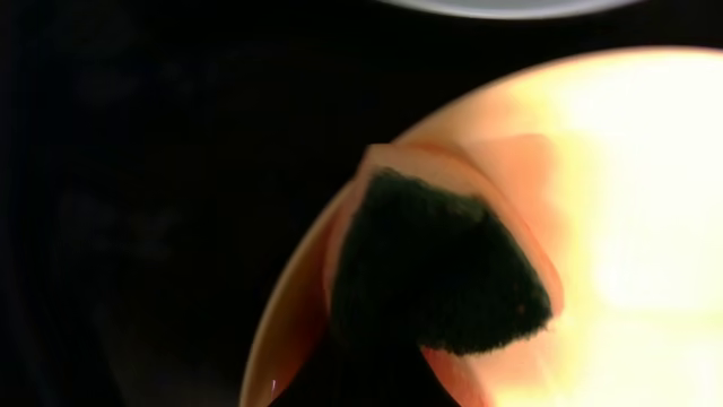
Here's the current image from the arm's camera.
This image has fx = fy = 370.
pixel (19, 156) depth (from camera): 96 mm
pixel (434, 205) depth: 69 mm
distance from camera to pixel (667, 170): 90 mm
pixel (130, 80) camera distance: 96 mm
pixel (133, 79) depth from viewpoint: 95 mm
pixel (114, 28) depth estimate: 94 mm
